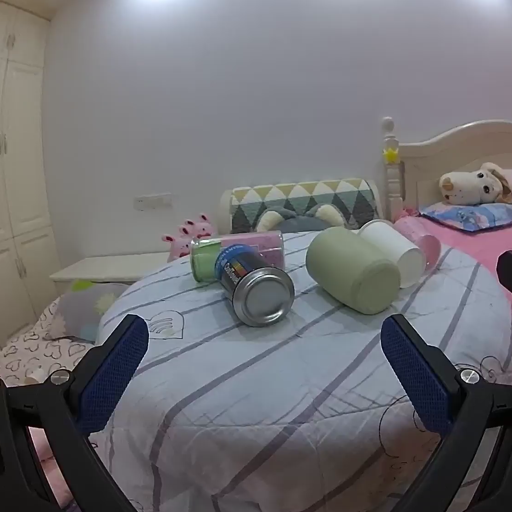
Q: Which edge of the photo, left or right, is the pink cup at 410,228 nearer to?
(a) left
(b) right
A: b
Q: Is the pixel column number of the pale green cup at 349,267 higher than that of the image's centre column?
(a) no
(b) yes
A: b
Q: Assuming x increases rightward, does the pale green cup at 349,267 have a smaller x-coordinate than the image's centre pixel?
(a) no
(b) yes
A: a
